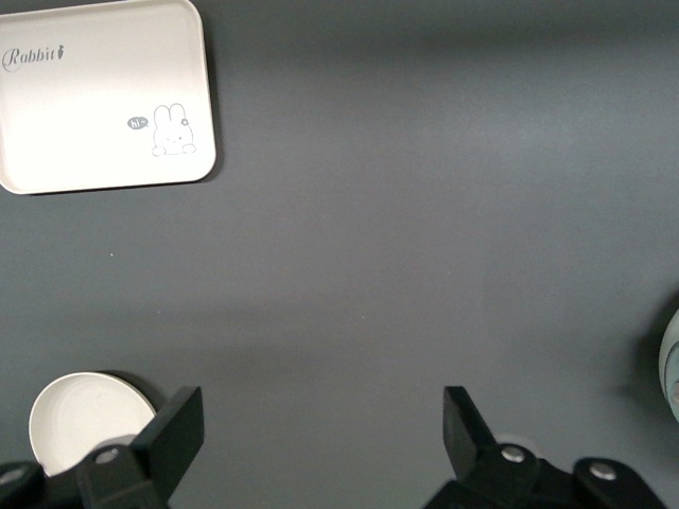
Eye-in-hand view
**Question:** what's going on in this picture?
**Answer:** a black gripper is over a plain grey surface with a rabbit-decorated tray at the top left, a round white dish at the lower left and a rounded white and pale blue-green object cut off at the right edge.

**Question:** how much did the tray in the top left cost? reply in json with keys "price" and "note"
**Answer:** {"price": null, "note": "can't tell the price from a photo"}

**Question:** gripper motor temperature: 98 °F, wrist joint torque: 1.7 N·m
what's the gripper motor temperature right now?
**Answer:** the gripper motor is at 98 °F.

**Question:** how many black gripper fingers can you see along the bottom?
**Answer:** there are two black gripper fingers.

**Question:** Report the depth value at the tray at [107, 95].
**Answer:** 20.7in.

**Question:** What's the depth of the surface at [400, 130] in this frame?
**Answer:** 19.7in.

**Question:** Could you estimate how far the plate at [80, 419] is from the camera?
**Answer:** 23.6in.

